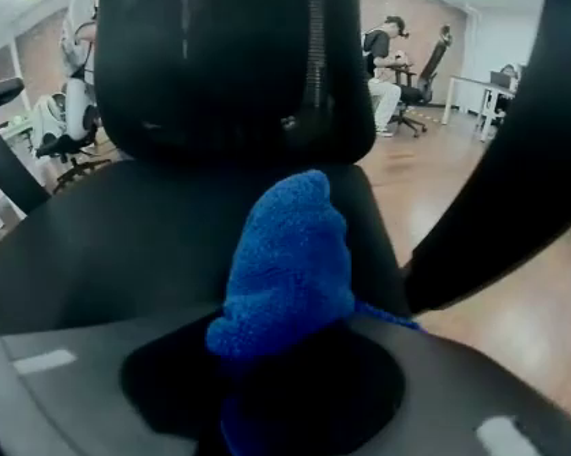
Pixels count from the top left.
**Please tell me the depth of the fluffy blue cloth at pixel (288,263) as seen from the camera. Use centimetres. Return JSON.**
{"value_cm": 7.9}

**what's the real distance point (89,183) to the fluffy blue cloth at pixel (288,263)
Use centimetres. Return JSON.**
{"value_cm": 40.4}

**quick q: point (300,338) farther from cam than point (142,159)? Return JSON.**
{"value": false}

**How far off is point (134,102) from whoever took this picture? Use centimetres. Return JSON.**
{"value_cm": 24.7}

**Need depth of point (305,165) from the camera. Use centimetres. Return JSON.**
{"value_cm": 30.3}

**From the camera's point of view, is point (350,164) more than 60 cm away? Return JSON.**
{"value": false}

